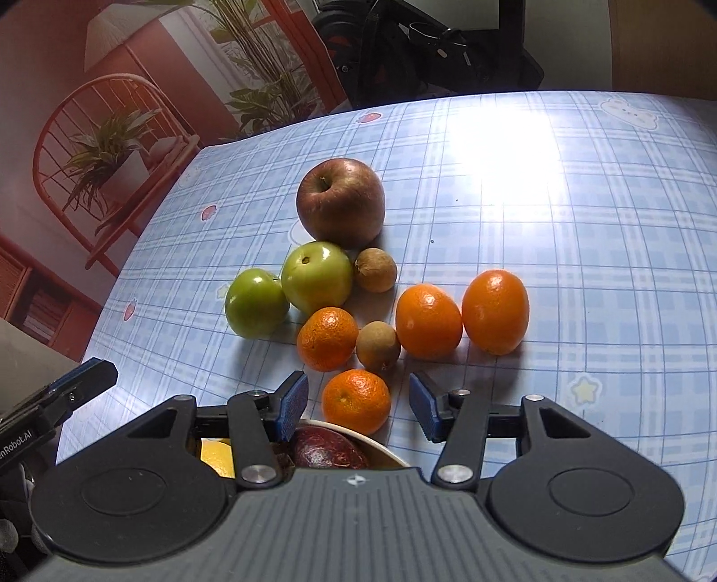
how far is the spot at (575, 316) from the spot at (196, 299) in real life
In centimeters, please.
Around 31.4 centimeters, point to point.
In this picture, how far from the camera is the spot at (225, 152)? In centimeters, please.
It's about 47.7 centimeters away.
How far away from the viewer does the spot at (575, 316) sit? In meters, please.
Depth: 0.159 meters.
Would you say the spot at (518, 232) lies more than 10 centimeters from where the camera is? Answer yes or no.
Yes
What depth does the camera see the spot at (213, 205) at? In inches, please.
15.2 inches.
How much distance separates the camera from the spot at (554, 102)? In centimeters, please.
I'd say 25.2 centimeters.
